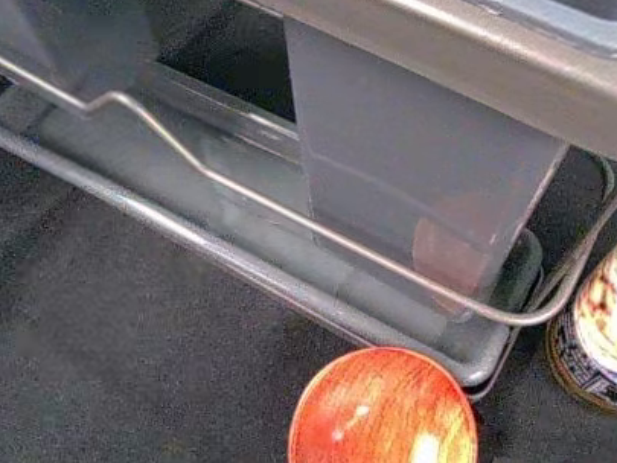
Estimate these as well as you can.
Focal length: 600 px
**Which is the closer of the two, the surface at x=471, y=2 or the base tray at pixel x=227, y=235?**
The surface at x=471, y=2 sits closer.

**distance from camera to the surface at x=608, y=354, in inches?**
That's 6.7 in.

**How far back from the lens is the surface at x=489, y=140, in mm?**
Its depth is about 110 mm.

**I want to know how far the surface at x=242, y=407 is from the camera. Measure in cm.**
That's 21.8 cm.

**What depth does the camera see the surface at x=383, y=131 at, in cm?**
I'd say 12.6 cm.

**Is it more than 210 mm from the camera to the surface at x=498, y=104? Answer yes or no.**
No

